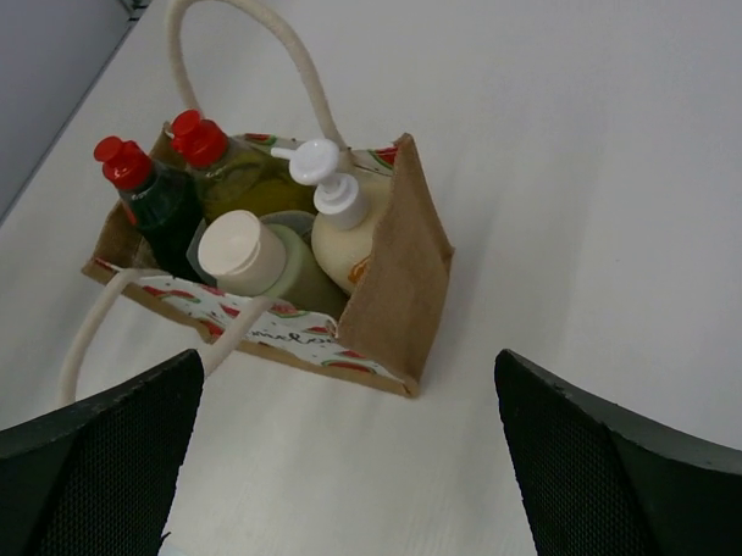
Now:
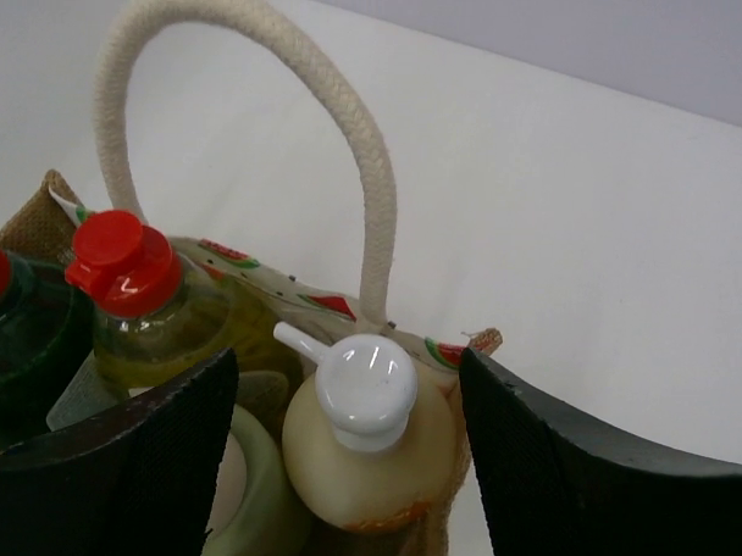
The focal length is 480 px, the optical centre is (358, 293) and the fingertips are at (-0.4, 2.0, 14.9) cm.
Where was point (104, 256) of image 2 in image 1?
[183, 131]
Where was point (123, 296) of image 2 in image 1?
[196, 153]
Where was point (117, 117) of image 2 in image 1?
[178, 52]
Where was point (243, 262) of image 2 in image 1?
[268, 141]
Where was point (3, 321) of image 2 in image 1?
[150, 190]
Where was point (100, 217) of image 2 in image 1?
[181, 114]
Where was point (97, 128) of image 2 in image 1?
[170, 60]
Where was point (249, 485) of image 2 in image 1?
[289, 260]
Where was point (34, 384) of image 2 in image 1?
[173, 228]
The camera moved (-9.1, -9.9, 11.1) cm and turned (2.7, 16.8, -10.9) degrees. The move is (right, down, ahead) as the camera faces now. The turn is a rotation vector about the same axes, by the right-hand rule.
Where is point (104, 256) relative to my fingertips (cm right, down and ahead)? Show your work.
Same point in image 1: (183, 131)
Lens distortion: small
Corrected for the turn = (183, 131) rotated by (-2.7, -16.8, 10.9) degrees = (44, 84)
Shift in y = 84 − 256 = -172 px
Pixels from centre = 84 − 293 = -209 px
Depth = (focal length × move down − pixels from centre × move ahead) ÷ shift = (480 × (-9.9) − (-209) × 11.1) ÷ (-172) = (-4752 − (-2319.9)) ÷ (-172) = -2432.1 ÷ (-172) = 14.1 cm
Right of the camera = (x − centre x) × depth ÷ focal length = (104 − 358) × 14.1 ÷ 480 = -7.5 cm
Down from the camera = (y − centre y) × depth ÷ focal length = (256 − 293) × 14.1 ÷ 480 = -1.1 cm
Offset = (right, down, depth) − fingertips = (-7.5, -1.1, 14.1) − (-0.4, 2.0, 14.9) = (-7.1, -3.1, -0.8) cm
Between the fingers? no
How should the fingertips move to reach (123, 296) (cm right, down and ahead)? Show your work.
Same point in image 1: (196, 153)
Lens distortion: small
Corrected for the turn = (196, 153) rotated by (-2.7, -16.8, 10.9) degrees = (55, 112)
Shift in y = 112 − 296 = -184 px
Pixels from centre = 112 − 293 = -181 px
Depth = (focal length × move down − pixels from centre × move ahead) ÷ shift = (480 × (-9.9) − (-181) × 11.1) ÷ (-184) = (-4752 − (-2009.1)) ÷ (-184) = -2742.9 ÷ (-184) = 14.9 cm
Right of the camera = (x − centre x) × depth ÷ focal length = (123 − 358) × 14.9 ÷ 480 = -7.3 cm
Down from the camera = (y − centre y) × depth ÷ focal length = (296 − 293) × 14.9 ÷ 480 = 0.1 cm
Offset = (right, down, depth) − fingertips = (-7.3, 0.1, 14.9) − (-0.4, 2.0, 14.9) = (-6.9, -1.9, 0.0) cm
Between the fingers? no
